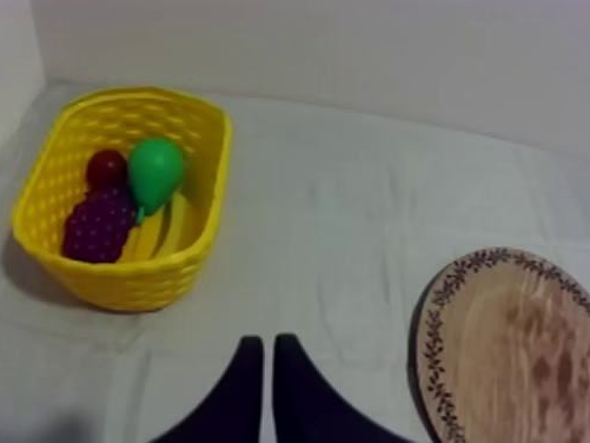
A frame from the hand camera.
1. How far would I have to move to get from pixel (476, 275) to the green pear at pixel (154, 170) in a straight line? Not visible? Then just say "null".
The distance is about 38.6 cm.
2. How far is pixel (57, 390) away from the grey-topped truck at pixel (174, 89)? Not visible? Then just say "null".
null
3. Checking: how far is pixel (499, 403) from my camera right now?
That's 42.6 cm.
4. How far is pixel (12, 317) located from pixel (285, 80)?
Around 47.7 cm, point to point.
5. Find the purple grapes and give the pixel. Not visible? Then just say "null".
(98, 226)
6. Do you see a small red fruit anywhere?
Yes
